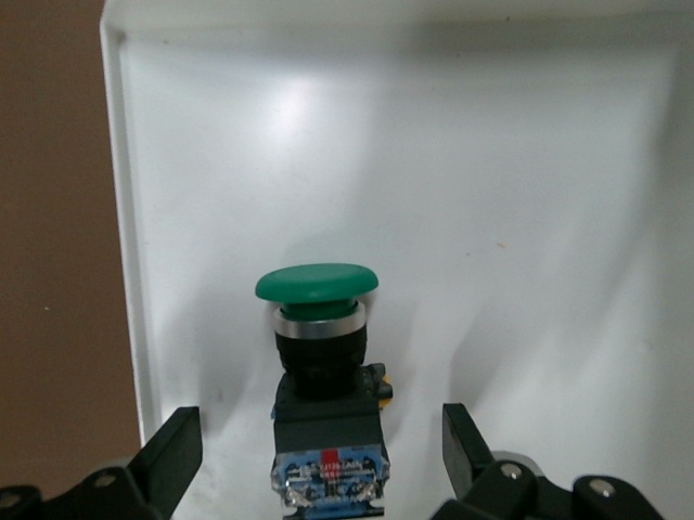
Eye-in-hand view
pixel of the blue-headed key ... No blue-headed key in this image
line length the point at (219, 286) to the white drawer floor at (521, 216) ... 11.1 cm
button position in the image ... (319, 285)
